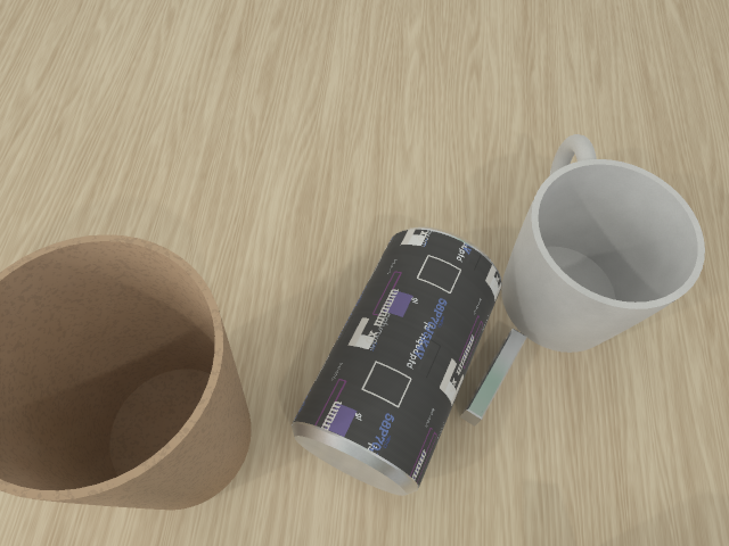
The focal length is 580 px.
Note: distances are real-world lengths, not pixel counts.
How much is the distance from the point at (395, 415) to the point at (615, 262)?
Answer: About 17.9 cm
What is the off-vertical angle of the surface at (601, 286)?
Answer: About 90 degrees
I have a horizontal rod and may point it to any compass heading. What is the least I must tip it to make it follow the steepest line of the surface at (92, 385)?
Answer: About 87 degrees
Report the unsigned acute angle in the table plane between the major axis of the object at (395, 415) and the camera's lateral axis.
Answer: About 64 degrees
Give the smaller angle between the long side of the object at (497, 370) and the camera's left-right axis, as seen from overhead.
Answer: About 57 degrees
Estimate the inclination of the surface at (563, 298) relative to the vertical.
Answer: About 3 degrees
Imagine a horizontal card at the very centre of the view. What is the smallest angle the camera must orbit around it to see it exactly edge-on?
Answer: About 63 degrees
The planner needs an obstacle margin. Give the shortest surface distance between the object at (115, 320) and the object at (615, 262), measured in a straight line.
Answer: About 14.8 cm
